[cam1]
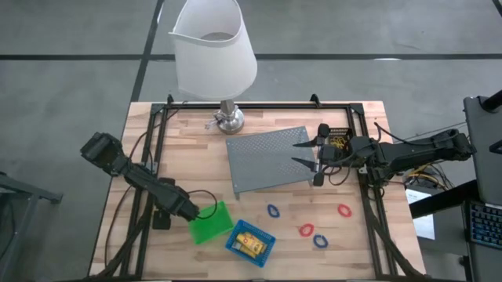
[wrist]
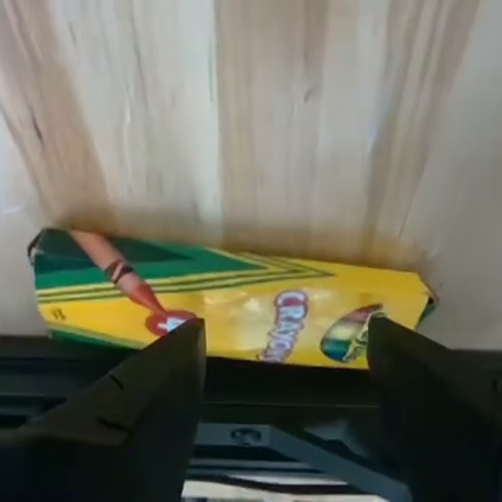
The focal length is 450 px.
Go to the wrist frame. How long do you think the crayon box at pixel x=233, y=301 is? 3.9 inches
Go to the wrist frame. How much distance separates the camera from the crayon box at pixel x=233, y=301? 4.5 inches
